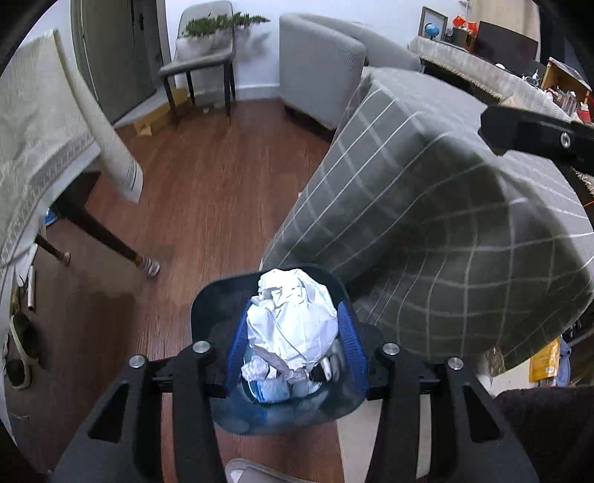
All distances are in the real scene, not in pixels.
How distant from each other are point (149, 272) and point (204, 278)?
0.599ft

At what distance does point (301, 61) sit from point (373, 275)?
1017 mm

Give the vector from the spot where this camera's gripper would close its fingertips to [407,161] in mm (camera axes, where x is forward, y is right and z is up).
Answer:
(35, 94, 106)

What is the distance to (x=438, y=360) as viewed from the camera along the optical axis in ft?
0.657

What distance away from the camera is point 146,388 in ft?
0.168

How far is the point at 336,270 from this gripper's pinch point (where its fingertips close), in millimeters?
199

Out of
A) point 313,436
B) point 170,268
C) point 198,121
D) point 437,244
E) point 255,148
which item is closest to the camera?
point 437,244

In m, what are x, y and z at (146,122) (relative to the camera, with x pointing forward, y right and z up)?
(1.076, -0.953, 0.794)

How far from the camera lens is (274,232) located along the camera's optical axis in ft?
2.378

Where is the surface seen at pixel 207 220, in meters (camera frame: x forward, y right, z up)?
(0.741, -0.302, 0.090)

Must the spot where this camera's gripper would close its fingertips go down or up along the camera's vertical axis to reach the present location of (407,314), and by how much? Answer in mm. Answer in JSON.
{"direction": "down", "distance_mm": 38}

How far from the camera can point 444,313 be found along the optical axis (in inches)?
6.81

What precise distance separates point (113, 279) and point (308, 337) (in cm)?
79.5

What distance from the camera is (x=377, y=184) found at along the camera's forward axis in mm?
196

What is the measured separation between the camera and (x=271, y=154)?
963 millimetres

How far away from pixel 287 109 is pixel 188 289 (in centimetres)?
121.5

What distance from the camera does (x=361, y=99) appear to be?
287 mm

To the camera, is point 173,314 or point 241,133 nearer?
point 173,314

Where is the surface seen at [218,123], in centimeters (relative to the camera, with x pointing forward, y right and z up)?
(115.1, -45.2, 72.6)

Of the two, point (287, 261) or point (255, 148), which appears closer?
point (287, 261)

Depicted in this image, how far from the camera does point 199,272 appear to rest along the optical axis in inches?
24.86

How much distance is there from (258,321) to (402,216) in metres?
0.175

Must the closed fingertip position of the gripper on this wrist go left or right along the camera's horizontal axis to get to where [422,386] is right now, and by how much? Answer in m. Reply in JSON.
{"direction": "right", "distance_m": 0.045}

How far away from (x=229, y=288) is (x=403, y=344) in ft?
0.853

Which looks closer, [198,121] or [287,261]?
[287,261]

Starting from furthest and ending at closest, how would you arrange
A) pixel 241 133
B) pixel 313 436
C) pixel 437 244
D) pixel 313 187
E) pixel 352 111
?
pixel 241 133
pixel 313 436
pixel 352 111
pixel 313 187
pixel 437 244

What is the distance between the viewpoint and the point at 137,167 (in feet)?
1.197
